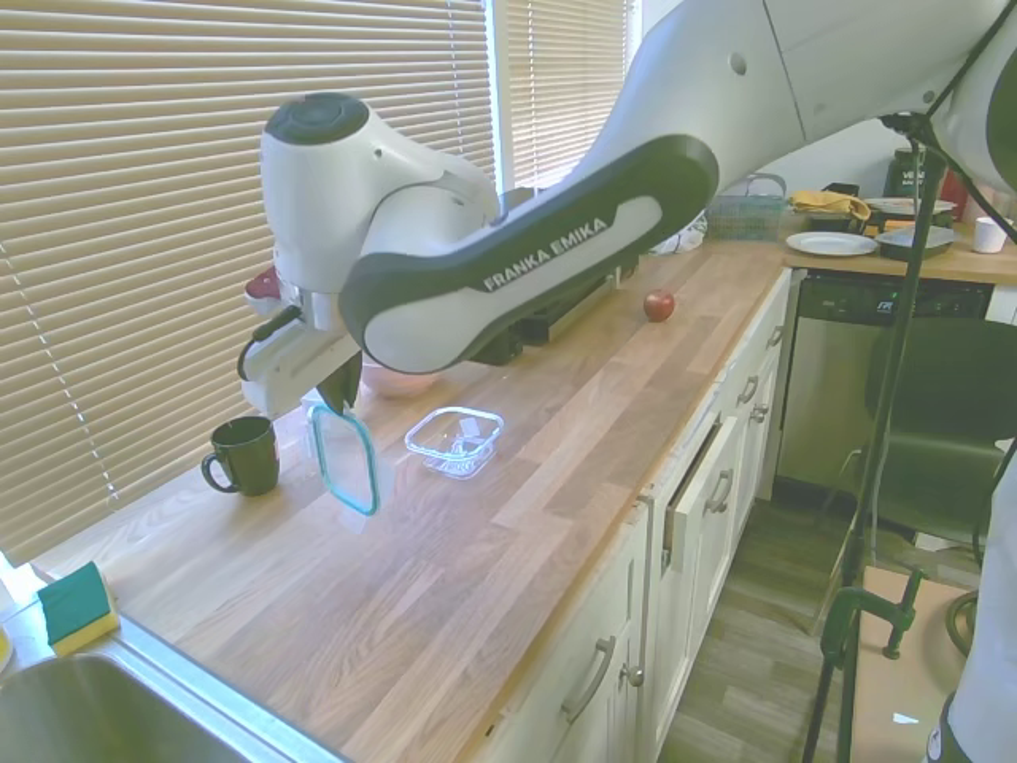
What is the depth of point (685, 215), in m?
0.36
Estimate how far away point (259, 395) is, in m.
0.54
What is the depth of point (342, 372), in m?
0.64
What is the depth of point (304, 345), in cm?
53.6
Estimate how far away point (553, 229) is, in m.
0.36
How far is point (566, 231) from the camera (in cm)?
35.8
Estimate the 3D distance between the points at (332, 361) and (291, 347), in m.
0.07
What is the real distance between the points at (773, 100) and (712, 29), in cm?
5.0
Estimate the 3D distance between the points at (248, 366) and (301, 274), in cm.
9.0
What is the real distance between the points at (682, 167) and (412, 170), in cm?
19.6
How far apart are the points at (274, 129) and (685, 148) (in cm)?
27.1
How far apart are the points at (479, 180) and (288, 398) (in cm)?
25.7
